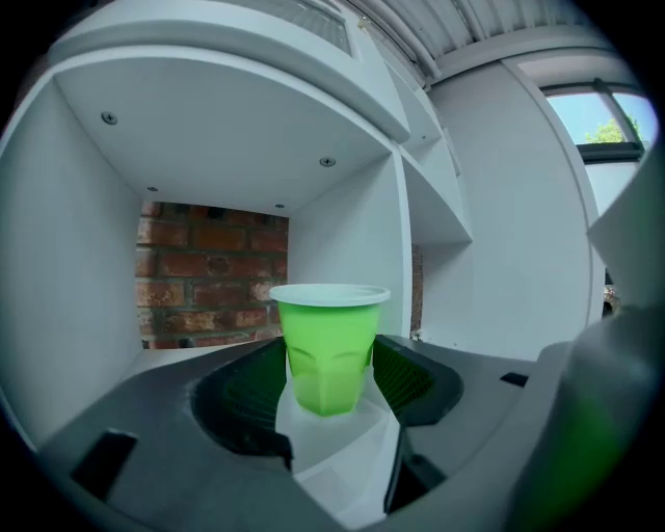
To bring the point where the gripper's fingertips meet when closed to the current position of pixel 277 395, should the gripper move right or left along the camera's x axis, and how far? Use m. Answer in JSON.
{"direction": "left", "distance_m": 0.041}

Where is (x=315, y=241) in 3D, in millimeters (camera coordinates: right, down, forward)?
(-22, -29, 207)

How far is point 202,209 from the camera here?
0.261 meters

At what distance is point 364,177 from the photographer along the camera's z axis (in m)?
0.137

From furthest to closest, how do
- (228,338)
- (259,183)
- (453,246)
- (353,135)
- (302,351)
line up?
(453,246), (228,338), (259,183), (353,135), (302,351)

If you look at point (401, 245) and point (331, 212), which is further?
point (331, 212)

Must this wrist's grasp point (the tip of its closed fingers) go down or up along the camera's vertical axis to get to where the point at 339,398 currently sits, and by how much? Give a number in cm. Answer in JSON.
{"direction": "down", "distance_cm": 2.7}

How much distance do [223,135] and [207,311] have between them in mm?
321

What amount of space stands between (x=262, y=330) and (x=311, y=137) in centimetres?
38.1

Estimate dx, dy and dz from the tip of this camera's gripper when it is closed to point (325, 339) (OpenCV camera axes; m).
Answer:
(-0.011, -0.017, -0.040)

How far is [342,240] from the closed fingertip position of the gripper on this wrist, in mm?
94

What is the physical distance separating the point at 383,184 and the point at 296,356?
0.142 m

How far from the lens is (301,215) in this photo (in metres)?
0.241

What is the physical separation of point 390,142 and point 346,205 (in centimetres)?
7.2

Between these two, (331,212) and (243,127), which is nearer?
(243,127)

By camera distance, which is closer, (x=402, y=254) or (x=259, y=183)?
(x=402, y=254)

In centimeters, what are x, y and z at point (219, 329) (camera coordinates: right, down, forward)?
(-24.1, 14.4, 28.0)

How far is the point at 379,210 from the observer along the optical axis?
125mm

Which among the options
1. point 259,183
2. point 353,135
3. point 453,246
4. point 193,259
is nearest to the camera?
point 353,135

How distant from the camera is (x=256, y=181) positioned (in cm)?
15.6

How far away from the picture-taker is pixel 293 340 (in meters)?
0.078

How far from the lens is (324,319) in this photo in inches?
2.67

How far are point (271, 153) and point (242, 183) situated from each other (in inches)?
2.71

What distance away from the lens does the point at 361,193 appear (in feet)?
0.465

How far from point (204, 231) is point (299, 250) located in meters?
0.217

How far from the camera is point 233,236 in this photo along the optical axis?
305 mm

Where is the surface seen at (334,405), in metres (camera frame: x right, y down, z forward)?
(0.001, 0.087, 0.076)
